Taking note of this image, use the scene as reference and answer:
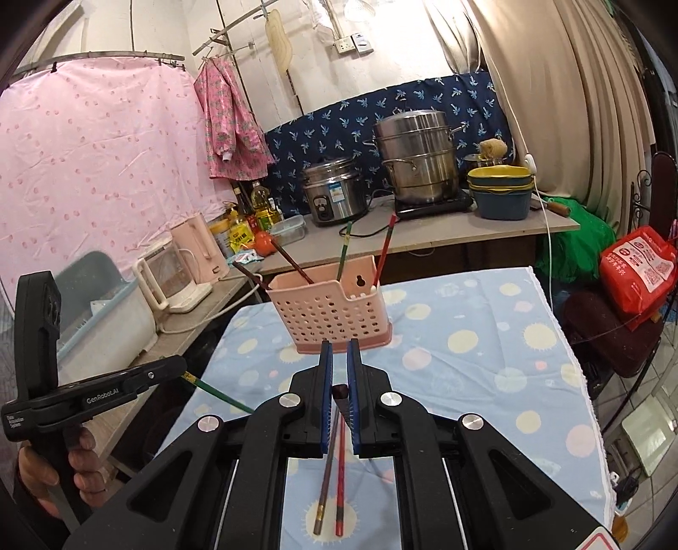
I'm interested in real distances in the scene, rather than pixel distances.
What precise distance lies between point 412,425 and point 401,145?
86.8cm

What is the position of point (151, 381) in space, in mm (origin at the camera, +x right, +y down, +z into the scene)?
(-141, 72, 149)

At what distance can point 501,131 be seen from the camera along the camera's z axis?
2.665ft

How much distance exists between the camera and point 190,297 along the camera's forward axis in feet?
2.324

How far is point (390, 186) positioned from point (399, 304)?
2.952 feet

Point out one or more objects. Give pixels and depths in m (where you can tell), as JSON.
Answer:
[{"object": "green chopstick", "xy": [216, 395]}, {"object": "dark red chopstick", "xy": [340, 391], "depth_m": 0.111}, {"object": "white appliance", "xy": [106, 313]}, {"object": "brown chopstick", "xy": [326, 484], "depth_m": 0.252}]

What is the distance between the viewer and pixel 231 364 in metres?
0.524

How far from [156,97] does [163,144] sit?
26.9 cm

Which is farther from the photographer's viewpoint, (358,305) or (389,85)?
(389,85)

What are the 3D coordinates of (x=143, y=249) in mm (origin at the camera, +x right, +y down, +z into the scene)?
(-738, -131, 773)

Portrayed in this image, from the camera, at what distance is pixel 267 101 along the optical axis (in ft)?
3.771

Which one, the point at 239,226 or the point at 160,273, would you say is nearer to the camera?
the point at 160,273

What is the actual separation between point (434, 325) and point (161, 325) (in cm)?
71.4

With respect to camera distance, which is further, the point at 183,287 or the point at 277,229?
the point at 277,229

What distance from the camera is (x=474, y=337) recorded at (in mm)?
386

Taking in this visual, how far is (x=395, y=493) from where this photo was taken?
0.722 ft

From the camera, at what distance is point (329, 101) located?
3.631 ft

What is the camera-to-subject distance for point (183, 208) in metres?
0.988
